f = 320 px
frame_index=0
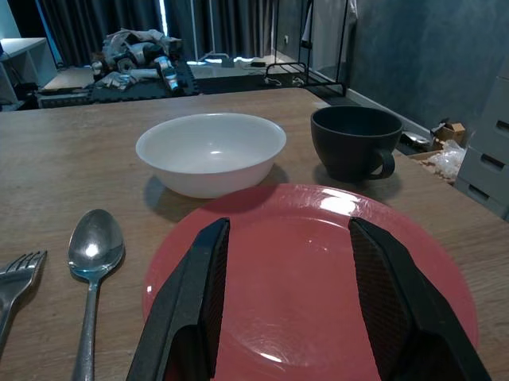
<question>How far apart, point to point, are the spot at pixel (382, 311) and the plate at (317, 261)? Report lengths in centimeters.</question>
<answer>19.0cm</answer>
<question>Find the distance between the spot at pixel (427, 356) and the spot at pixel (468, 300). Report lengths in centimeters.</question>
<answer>18.8cm</answer>
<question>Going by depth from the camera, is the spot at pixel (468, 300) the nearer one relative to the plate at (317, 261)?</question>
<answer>yes</answer>
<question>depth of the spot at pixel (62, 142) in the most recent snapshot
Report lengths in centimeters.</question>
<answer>50.0cm</answer>
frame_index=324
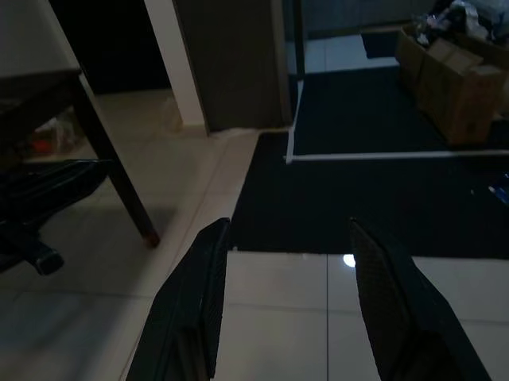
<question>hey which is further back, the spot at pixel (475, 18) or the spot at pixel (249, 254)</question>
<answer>the spot at pixel (475, 18)</answer>
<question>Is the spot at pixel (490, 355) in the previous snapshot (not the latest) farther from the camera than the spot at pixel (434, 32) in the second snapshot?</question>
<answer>no</answer>
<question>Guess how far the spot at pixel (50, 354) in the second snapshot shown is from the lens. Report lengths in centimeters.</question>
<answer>90.9cm</answer>
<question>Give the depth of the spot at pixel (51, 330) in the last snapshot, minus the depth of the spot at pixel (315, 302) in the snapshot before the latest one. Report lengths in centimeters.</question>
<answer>73.9cm</answer>
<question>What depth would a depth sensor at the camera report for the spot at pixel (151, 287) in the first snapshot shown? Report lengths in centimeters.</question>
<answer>22.7cm</answer>
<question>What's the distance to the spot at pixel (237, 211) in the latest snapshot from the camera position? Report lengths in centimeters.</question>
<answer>126.3cm</answer>
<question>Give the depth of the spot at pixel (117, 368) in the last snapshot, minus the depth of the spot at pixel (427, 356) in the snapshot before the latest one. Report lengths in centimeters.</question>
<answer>78.1cm</answer>
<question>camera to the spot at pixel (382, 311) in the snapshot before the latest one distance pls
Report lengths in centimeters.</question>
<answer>7.9cm</answer>
